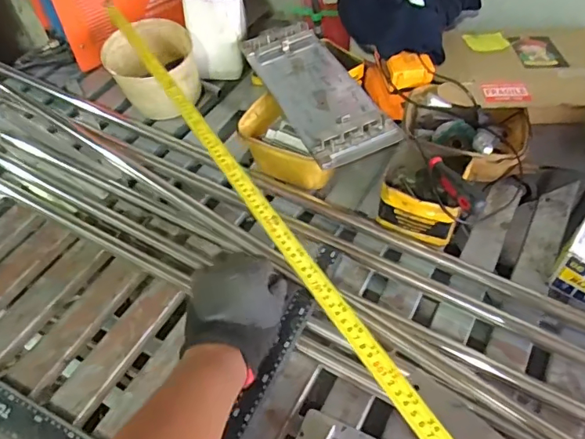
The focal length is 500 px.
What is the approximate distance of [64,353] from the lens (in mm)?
669

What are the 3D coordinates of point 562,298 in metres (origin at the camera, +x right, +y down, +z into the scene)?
(0.371, 0.108, 0.689)

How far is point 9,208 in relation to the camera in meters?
0.819

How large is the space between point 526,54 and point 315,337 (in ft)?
2.209

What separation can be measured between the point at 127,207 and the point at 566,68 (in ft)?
2.587

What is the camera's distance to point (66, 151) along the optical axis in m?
0.907

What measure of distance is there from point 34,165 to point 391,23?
673 millimetres

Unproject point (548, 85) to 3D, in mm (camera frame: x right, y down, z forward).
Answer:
(447, -234, 875)

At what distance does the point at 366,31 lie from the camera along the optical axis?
2.869ft

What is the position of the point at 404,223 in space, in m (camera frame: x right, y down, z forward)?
(0.167, 0.005, 0.749)

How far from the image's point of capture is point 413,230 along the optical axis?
750 mm

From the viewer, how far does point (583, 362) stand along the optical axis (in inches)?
24.65

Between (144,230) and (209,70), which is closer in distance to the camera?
(144,230)

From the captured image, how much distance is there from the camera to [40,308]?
723 millimetres

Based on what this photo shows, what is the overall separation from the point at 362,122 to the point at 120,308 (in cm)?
45.2

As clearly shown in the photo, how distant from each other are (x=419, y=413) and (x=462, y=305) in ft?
1.010

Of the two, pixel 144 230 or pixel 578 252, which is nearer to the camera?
pixel 578 252

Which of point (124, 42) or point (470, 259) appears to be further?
point (124, 42)

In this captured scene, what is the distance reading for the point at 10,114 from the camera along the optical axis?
95.8cm

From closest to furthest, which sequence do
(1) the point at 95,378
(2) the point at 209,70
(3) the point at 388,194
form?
1. (1) the point at 95,378
2. (3) the point at 388,194
3. (2) the point at 209,70

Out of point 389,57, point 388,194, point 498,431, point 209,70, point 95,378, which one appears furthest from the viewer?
point 209,70

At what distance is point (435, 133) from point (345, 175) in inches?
6.39

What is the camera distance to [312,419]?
602 mm
